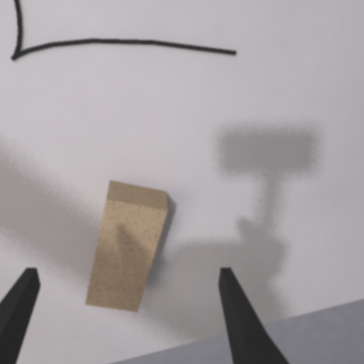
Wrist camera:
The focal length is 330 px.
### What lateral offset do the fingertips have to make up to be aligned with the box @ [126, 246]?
About 0.011m to the left, I think.

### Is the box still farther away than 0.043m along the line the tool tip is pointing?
Yep

